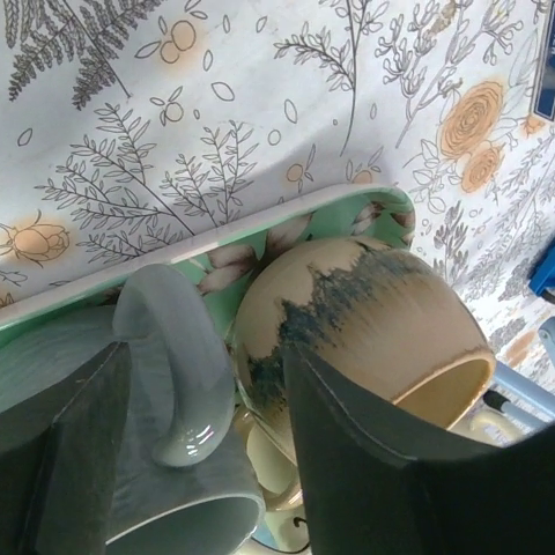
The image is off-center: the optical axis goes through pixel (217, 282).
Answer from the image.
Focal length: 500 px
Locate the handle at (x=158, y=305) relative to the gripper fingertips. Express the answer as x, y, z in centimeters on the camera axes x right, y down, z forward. (-1.5, -1.2, -0.6)
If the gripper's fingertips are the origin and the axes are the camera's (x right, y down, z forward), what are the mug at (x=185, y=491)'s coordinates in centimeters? (-0.7, 4.2, -0.5)
